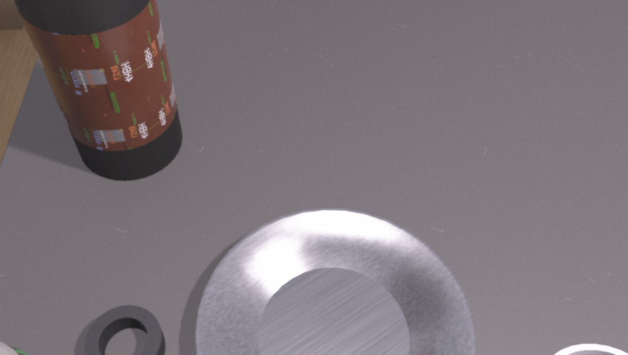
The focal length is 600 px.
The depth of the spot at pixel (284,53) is 60 cm.
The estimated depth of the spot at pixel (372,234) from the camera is 46 cm.
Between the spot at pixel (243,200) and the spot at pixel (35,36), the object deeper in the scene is the spot at pixel (243,200).
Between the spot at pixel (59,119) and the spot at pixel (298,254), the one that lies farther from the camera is the spot at pixel (59,119).
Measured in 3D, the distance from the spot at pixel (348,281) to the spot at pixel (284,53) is 26 cm.
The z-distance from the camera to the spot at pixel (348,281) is 45 cm.
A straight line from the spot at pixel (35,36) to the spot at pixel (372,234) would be 27 cm long.
